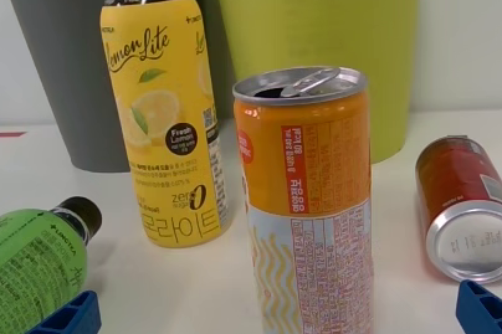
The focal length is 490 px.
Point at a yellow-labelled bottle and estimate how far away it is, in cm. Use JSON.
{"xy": [155, 46], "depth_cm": 28.5}
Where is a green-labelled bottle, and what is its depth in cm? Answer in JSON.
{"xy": [26, 270], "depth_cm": 23.6}
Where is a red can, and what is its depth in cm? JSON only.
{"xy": [466, 214], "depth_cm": 25.3}
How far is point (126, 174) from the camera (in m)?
0.478
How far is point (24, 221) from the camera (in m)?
0.256
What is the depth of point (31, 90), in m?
0.651
